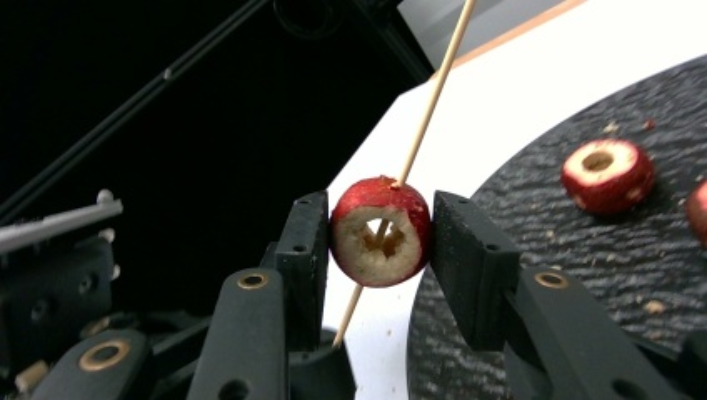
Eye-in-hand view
[request] How do the point at column 459, row 282 and the point at column 679, row 330 compare, which is closer to the camera?
(A) the point at column 679, row 330
(B) the point at column 459, row 282
[reply] B
[request] What's farther from the viewpoint: the point at column 334, row 122 or the point at column 280, row 310?
(A) the point at column 334, row 122
(B) the point at column 280, row 310
[reply] A
[request] what is distance of the point at column 37, row 325 to the camera
(A) 232 mm
(B) 130 mm
[reply] B
[request] Estimate how far from the lens the point at column 304, row 290 is.
(A) 25 mm
(B) 42 mm
(C) 70 mm
[reply] C
[request] Estimate how far from the lens the point at column 289, row 114 is.
(A) 1396 mm
(B) 655 mm
[reply] A
